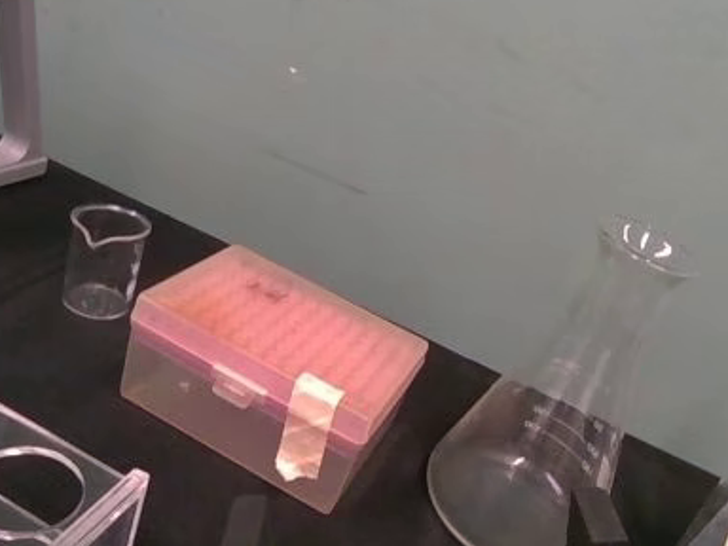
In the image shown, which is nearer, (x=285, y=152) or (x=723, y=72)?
(x=723, y=72)

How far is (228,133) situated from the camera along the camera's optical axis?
30.62 inches

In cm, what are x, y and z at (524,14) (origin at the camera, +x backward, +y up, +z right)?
(-63.9, 22.5, 13.9)

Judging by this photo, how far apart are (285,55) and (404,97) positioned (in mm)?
128

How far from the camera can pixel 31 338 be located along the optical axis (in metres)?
0.36

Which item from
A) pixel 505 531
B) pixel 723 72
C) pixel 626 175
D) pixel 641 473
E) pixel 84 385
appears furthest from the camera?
pixel 626 175

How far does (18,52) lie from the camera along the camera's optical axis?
44.5 cm

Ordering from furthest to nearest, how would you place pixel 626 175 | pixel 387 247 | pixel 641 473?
pixel 387 247 > pixel 626 175 > pixel 641 473

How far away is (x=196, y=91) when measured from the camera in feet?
2.54

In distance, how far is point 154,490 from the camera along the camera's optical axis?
0.31 metres

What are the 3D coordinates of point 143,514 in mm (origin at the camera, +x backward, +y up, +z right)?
(-296, -95, -87)

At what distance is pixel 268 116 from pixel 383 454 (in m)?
0.47

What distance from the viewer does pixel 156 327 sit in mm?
320

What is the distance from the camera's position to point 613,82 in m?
0.63

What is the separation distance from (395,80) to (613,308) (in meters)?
0.45

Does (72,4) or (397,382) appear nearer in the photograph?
(397,382)

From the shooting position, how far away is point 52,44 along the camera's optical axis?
0.81 m

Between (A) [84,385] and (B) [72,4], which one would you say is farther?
(B) [72,4]

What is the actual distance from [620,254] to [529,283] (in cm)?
43.6

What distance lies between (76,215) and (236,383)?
136mm

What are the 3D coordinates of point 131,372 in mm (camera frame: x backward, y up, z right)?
(-338, -45, -104)

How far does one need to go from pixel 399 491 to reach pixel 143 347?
0.437ft

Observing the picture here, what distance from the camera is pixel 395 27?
682 mm
